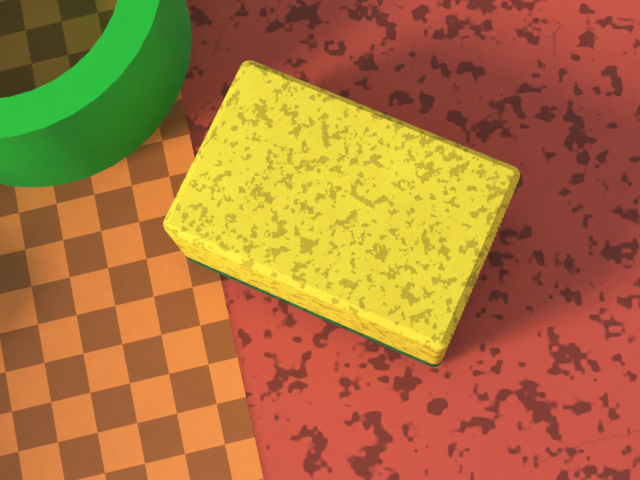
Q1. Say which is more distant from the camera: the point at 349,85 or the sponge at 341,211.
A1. point at 349,85

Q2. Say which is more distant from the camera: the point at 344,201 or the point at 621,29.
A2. point at 621,29

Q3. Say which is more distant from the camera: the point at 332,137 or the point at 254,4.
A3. point at 254,4

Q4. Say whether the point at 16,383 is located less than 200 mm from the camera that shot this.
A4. no

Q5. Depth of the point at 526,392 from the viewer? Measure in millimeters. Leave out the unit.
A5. 334

